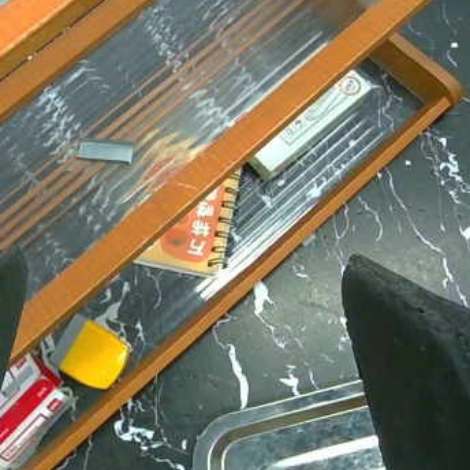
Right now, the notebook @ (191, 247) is 28.8 centimeters from the gripper tips.
